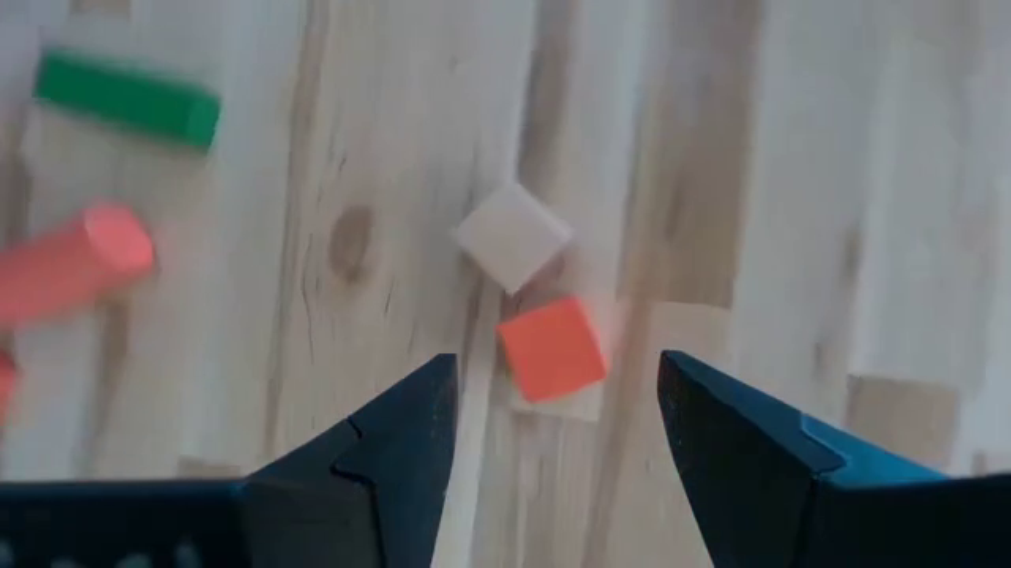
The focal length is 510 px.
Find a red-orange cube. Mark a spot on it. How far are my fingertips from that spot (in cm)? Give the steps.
Where the fingertips would meet: at (565, 372), depth ≈ 10.9 cm
Red-orange cube: at (552, 347), depth ≈ 17.2 cm
Ahead = object depth - fingertip depth = 17.2 - 10.9 = 6.3 cm
Right of the fingertips ≈ 0.2 cm
Down from the fingertips ≈ 0.3 cm
Distance = √(ahead² + right² + down²) = √(6.3² + 0.2² + 0.3²) = 6.3 cm
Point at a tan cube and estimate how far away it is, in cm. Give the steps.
Pixel: (509, 235)
Edges: (480, 201), (544, 267)
Span in the image = √((544 - 480)² + (267 - 201)²) = 92 px
Actual span ≈ 3.2 cm
Depth = focal length · actual span / span in the image = 510 · 3.2 / 92 = 17.7 cm
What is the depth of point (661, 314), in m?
0.197
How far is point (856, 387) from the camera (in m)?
0.188
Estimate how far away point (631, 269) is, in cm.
19.9
